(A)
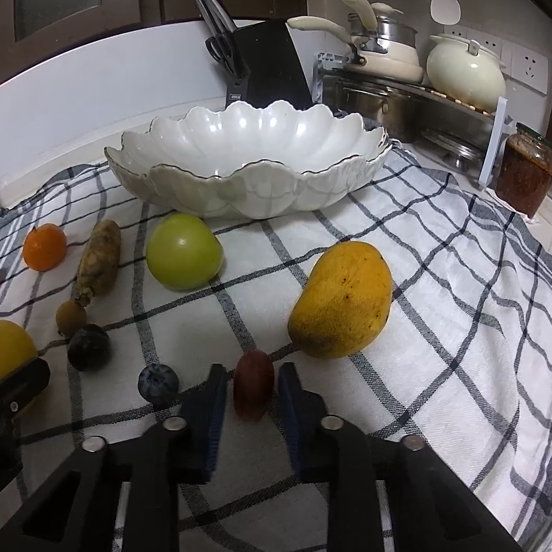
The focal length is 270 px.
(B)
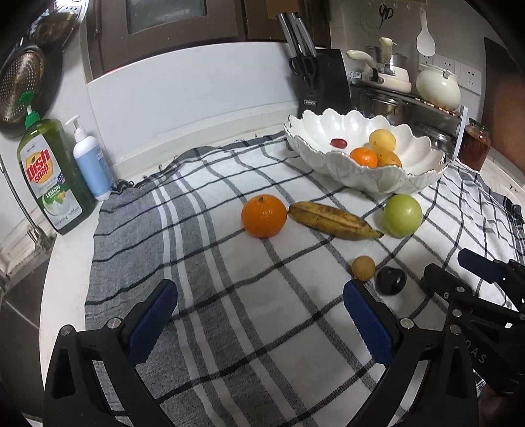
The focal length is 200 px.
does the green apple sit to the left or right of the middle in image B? right
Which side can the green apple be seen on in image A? left
